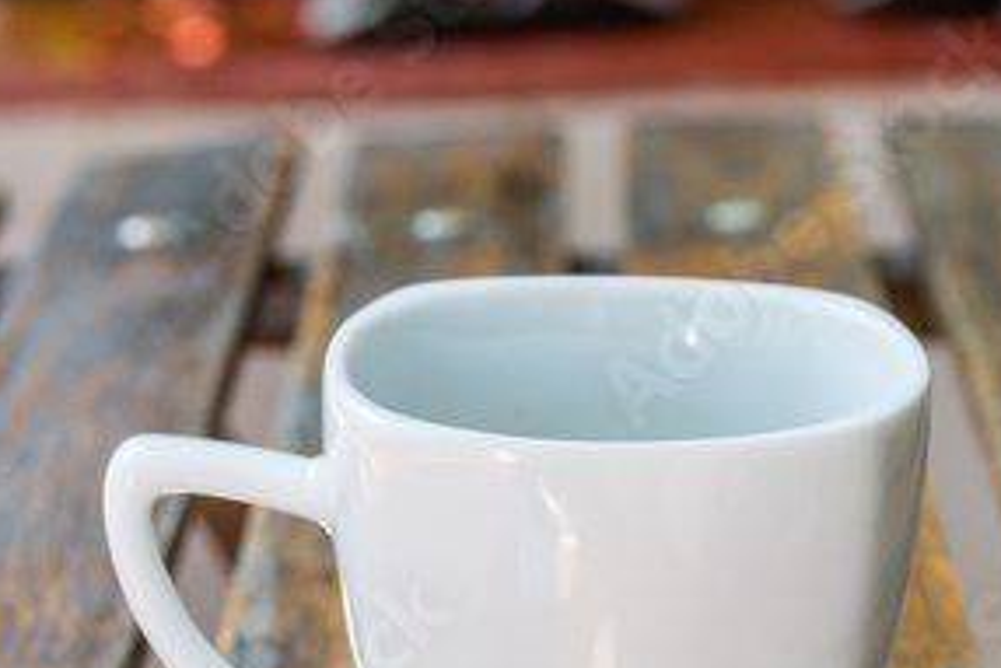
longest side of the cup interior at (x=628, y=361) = 86 millimeters.
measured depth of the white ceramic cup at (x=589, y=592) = 400 millimeters.
